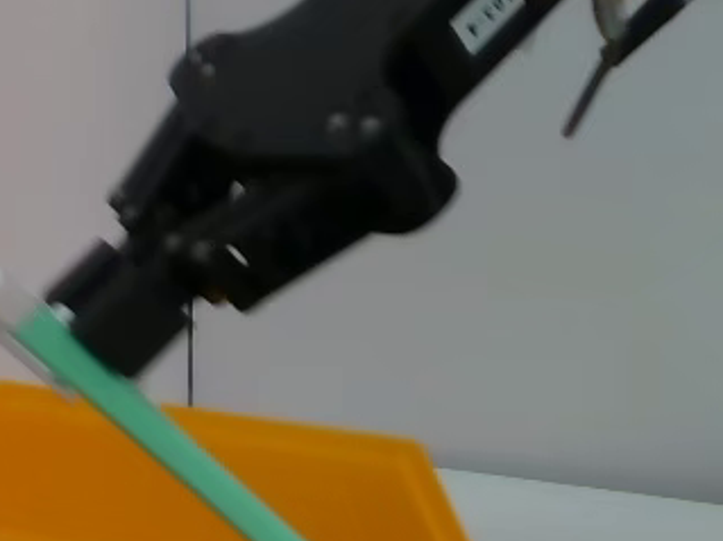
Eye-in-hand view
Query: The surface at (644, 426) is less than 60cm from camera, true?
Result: no
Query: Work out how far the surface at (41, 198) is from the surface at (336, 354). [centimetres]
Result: about 21.4cm
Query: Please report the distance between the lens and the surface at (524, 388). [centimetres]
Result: about 81.6cm
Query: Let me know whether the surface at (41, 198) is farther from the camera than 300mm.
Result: yes
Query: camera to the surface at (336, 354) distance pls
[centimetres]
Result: about 84.9cm
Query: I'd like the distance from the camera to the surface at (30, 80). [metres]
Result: about 0.703m
